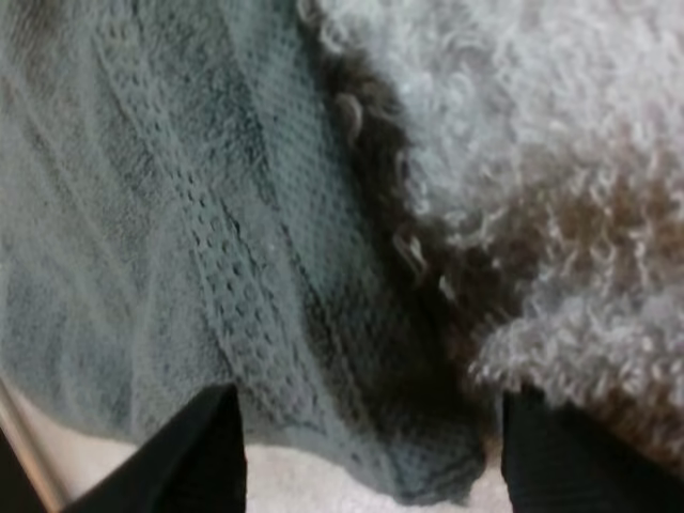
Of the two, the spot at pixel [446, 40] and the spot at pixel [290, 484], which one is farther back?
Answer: The spot at pixel [290, 484].
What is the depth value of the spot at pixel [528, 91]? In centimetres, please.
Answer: 9.5 cm.
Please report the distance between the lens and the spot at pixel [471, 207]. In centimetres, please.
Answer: 11.2 cm.
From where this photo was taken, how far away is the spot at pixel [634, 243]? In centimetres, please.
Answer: 9.3 cm.
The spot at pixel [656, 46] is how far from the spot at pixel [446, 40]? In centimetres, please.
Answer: 3.3 cm.
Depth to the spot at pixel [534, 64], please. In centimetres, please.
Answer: 9.3 cm.
